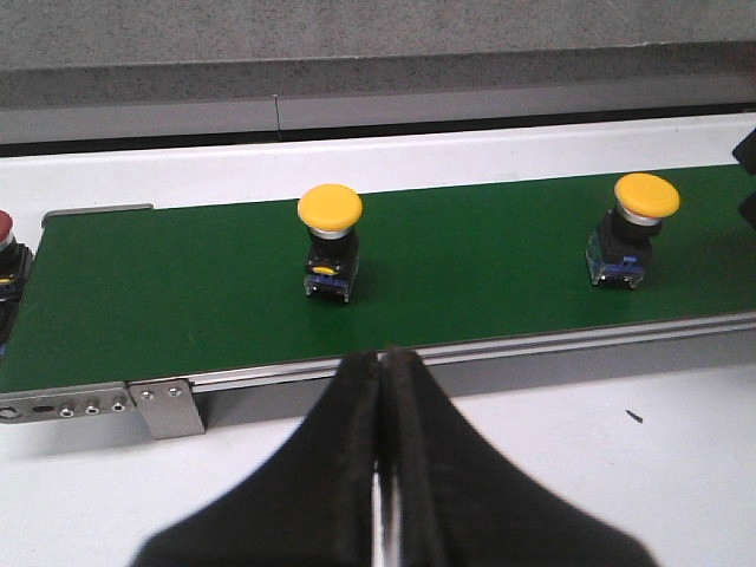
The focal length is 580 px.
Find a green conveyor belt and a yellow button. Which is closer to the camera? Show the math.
Green conveyor belt: pixel (169, 292), depth ≈ 38.4 cm
Yellow button: pixel (328, 207), depth ≈ 33.6 cm
Comparison: 33.6 < 38.4
Closer: yellow button
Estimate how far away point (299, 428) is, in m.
0.09
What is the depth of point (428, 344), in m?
0.36
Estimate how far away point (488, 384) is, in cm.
42.6
